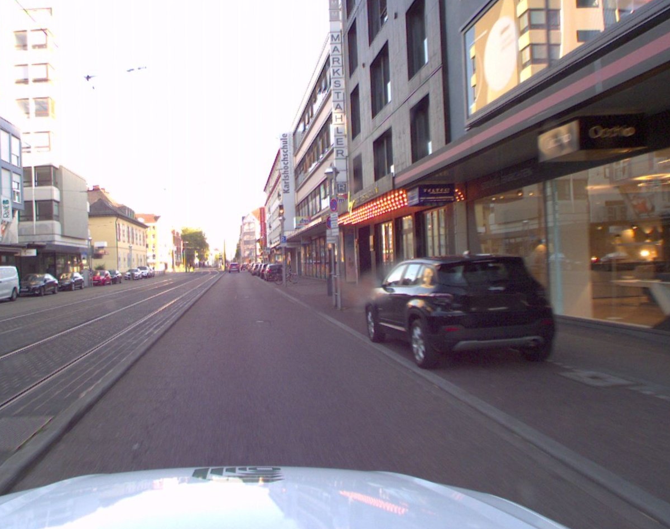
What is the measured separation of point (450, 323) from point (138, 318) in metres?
9.63

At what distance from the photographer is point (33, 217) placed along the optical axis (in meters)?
49.2

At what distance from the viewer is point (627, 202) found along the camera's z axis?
17300 millimetres

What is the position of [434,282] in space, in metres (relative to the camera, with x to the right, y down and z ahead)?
(1.27, 0.24, 7.82)

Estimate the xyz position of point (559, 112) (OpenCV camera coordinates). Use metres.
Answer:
(3.15, -2.19, 8.69)

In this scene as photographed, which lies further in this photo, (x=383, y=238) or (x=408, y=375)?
(x=383, y=238)

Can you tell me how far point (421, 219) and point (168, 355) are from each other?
529 inches

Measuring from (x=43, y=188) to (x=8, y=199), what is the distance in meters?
12.9

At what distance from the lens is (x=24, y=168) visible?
153 feet

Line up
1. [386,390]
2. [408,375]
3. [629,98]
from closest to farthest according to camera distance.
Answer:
[386,390] < [408,375] < [629,98]

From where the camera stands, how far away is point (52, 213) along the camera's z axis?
153 ft

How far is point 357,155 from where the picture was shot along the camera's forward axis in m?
27.8

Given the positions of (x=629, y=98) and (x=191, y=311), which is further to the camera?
(x=191, y=311)

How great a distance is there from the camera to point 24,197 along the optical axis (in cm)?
4580

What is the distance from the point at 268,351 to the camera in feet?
30.2

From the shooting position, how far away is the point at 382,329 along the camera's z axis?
32.7 ft

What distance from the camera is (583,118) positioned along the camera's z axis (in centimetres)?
877

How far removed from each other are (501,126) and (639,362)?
4501 millimetres

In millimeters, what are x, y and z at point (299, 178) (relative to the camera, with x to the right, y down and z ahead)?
(-3985, -8620, 55261)

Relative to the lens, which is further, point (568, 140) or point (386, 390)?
point (568, 140)

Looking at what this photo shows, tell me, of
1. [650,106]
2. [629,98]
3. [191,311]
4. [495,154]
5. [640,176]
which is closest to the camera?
[629,98]

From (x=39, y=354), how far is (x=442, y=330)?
6341 mm

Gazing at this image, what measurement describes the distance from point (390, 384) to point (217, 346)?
3879mm
